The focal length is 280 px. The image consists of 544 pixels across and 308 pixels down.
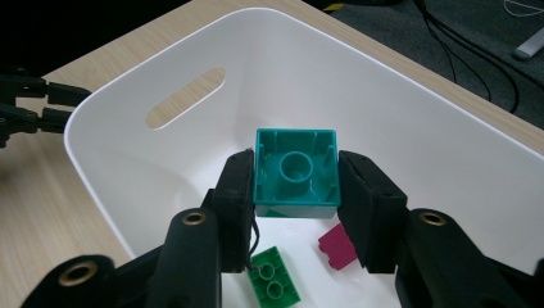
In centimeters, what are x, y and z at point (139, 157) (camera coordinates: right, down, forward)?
(-11.2, 0.2, 23.7)

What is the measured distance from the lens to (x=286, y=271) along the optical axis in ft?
0.76

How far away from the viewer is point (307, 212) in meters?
0.10

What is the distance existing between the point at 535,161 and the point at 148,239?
0.719 ft

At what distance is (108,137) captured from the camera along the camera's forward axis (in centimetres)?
20.1

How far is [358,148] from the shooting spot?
0.838 feet

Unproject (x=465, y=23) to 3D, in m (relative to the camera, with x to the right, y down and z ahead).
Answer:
(0.992, -0.669, 1.409)

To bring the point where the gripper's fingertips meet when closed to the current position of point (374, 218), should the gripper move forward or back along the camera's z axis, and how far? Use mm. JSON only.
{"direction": "back", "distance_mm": 38}

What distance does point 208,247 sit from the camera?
0.06m

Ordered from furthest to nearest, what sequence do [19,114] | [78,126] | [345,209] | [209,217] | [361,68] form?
[19,114]
[361,68]
[78,126]
[345,209]
[209,217]

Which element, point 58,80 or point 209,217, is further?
point 58,80

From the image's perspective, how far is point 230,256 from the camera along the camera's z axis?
0.256 ft

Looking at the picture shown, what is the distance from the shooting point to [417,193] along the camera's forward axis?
0.755 ft

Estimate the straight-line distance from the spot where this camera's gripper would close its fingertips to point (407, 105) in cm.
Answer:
12.0

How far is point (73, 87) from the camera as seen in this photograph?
0.992 ft

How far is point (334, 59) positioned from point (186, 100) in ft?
0.75

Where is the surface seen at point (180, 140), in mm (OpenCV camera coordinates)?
(-86, -14, 265)

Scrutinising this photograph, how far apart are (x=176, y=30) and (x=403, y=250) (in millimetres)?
484

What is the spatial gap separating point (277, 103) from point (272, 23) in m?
0.09

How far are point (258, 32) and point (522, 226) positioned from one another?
8.98 inches

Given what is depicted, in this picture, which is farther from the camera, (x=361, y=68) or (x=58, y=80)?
(x=58, y=80)

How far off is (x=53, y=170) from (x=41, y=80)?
0.343ft

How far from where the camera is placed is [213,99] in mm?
266

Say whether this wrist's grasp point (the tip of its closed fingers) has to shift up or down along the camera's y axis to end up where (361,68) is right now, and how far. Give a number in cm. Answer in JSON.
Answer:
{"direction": "up", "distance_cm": 6.9}

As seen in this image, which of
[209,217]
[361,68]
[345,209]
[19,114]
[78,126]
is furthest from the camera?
[19,114]

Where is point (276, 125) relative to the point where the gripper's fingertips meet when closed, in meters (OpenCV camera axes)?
(-0.002, -0.043, 0.214)

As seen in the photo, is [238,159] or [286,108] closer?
[238,159]
